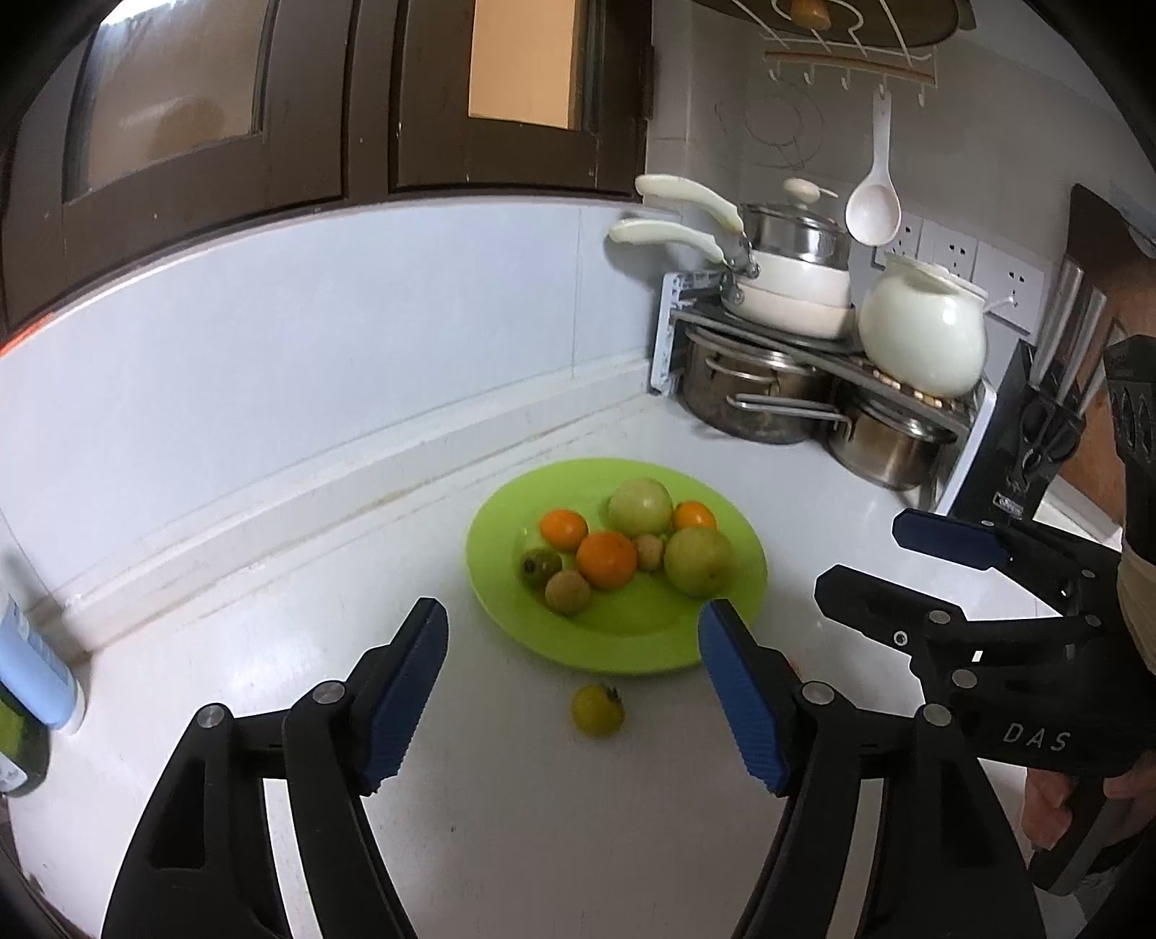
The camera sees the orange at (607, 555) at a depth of 282 mm.
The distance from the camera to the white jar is 295 mm.
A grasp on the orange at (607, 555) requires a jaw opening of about 40 mm.
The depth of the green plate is 273 mm.
